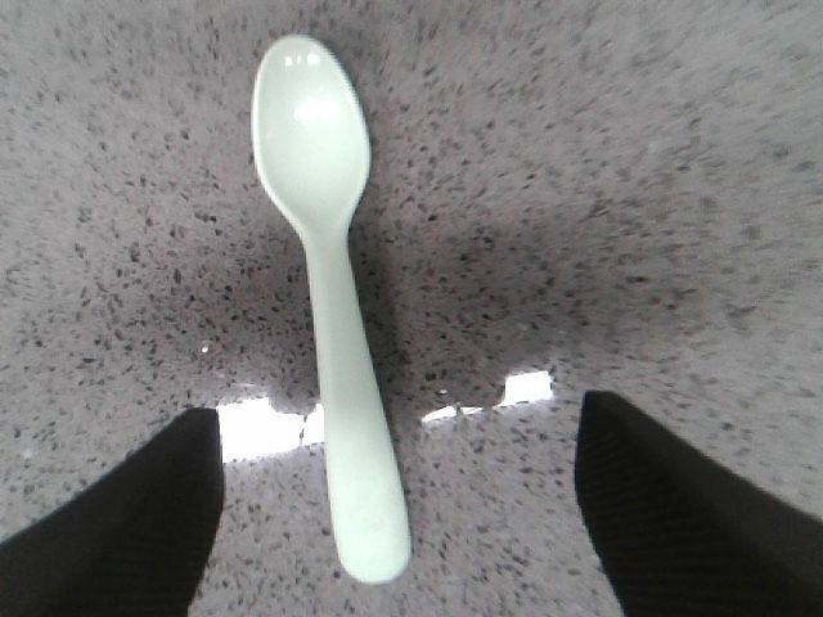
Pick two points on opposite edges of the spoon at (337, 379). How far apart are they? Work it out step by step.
Actual size: about 16.5 cm
Endpoints: (299, 35), (360, 581)
Apparent size = sqrt((360 - 299)^2 + (581 - 35)^2) = 549 px
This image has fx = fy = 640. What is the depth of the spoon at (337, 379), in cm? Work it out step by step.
Depth = focal length * actual size / apparent size = 640 * 16.5 / 549 = 19.2 cm
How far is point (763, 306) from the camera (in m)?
0.202
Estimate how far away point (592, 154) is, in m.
0.199
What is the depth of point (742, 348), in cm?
20.2
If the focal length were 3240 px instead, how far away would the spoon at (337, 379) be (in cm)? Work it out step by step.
Depth = focal length * actual size / apparent size = 3240 * 16.5 / 549 = 97.4 cm
